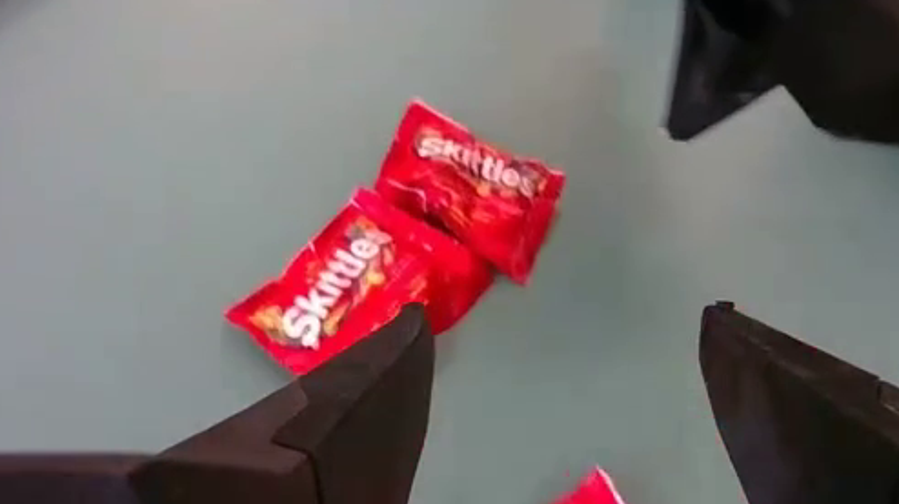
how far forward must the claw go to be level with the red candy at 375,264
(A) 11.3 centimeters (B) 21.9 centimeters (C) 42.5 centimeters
(A)
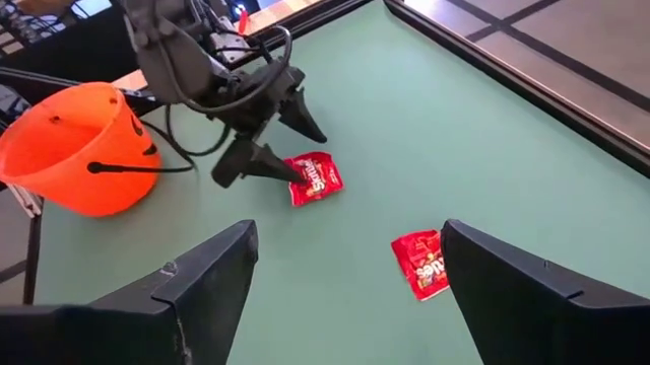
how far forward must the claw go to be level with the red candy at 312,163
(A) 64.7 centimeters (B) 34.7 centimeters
(B)
